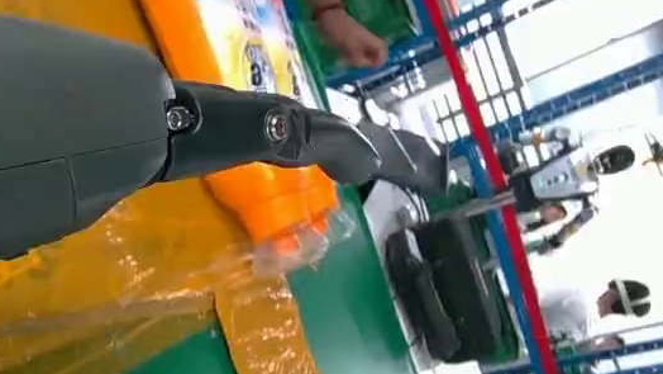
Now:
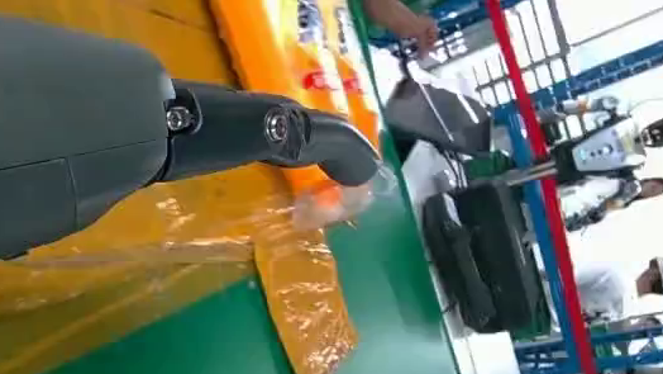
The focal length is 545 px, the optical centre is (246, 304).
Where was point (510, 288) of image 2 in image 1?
[473, 319]
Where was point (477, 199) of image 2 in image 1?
[438, 233]
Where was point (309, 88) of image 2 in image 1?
hidden
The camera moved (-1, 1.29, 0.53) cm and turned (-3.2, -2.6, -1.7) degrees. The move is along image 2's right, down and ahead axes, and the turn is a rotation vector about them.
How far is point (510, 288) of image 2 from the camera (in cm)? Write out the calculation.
In image 1: (473, 319)
Lens distortion: small
Corrected for the turn = (473, 319) rotated by (3.2, 2.6, 1.7) degrees = (502, 296)
Disparity in x = 502 - 510 = -8 px, too small to triangulate
Estimated depth ≈ 85.9 cm
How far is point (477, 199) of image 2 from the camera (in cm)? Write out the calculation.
In image 1: (438, 233)
Lens distortion: small
Corrected for the turn = (438, 233) rotated by (3.2, 2.6, 1.7) degrees = (471, 207)
Disparity in y = 207 - 199 = 8 px, too small to triangulate
Estimated depth ≈ 86.8 cm
